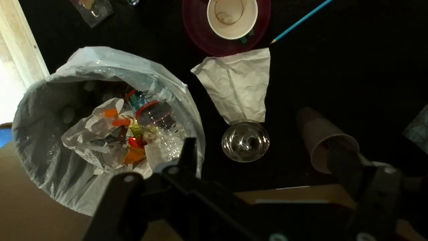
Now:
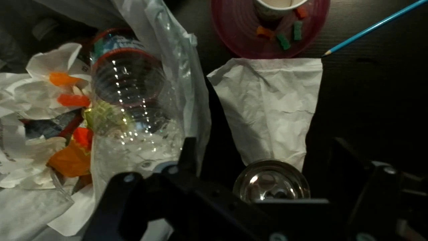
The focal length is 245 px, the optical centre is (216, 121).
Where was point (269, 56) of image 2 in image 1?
[232, 50]
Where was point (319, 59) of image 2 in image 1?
[267, 48]
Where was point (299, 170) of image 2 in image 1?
[263, 121]
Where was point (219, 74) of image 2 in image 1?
[199, 67]
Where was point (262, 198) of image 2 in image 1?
[240, 143]
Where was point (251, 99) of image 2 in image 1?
[224, 80]
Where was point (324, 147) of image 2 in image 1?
[277, 104]
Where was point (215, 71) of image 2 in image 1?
[196, 67]
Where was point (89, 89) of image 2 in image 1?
[128, 114]
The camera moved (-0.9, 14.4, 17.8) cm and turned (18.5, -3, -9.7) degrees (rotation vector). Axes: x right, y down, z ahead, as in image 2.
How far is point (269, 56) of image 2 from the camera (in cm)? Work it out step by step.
Same point in image 1: (232, 50)
Lens distortion: small
Corrected for the turn = (232, 50) rotated by (-18.5, 3, 9.7) degrees = (249, 135)
Parallax in y = 135 − 56 = 79 px
Pixels from centre = 135 − 121 = 14 px
Depth = (focal length × move down − pixels from centre × move ahead) ÷ parallax = (245 × 14.4 − 14 × 17.8) ÷ 79 = (3528 − 249.2) ÷ 79 = 3278.8 ÷ 79 = 41.5 cm
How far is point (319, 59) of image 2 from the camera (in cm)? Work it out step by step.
Same point in image 1: (267, 48)
Lens distortion: small
Corrected for the turn = (267, 48) rotated by (-18.5, 3, 9.7) degrees = (283, 139)
Parallax in y = 139 − 59 = 80 px
Pixels from centre = 139 − 121 = 18 px
Depth = (focal length × move down − pixels from centre × move ahead) ÷ parallax = (245 × 14.4 − 18 × 17.8) ÷ 80 = (3528 − 320.4) ÷ 80 = 3207.6 ÷ 80 = 40.1 cm
